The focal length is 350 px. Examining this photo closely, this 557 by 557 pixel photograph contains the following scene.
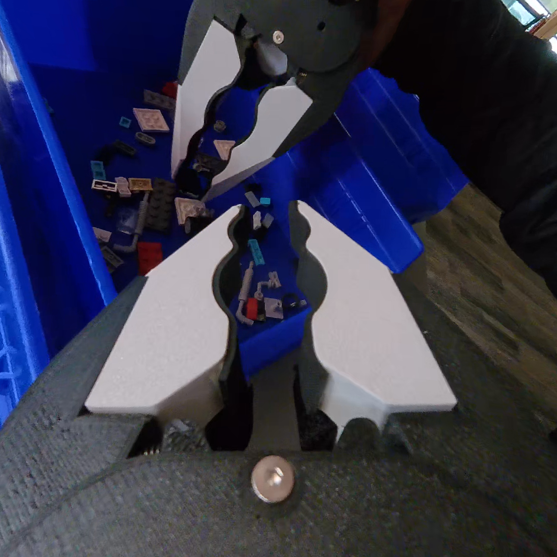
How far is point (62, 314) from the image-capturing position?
0.19 meters

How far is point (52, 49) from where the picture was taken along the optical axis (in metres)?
0.25

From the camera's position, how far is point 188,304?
0.09m

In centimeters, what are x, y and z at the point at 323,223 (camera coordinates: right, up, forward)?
(1.5, 2.0, 11.7)

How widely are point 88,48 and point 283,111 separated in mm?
191

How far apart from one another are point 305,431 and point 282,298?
0.314 ft

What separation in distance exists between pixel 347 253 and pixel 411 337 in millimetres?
33

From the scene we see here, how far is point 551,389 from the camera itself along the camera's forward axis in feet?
7.36

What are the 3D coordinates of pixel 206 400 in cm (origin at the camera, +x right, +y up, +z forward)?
(-1.5, -2.4, 7.2)

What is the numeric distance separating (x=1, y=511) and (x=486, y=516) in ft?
0.22

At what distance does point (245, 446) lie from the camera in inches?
8.87

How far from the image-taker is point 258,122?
198 millimetres

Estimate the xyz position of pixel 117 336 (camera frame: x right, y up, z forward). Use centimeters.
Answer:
(-3.6, -1.2, 7.8)

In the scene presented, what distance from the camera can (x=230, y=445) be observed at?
219mm

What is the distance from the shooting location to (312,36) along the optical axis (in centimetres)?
16.7

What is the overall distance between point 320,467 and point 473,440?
2.7cm

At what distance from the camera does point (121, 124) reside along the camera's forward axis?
26.9 cm
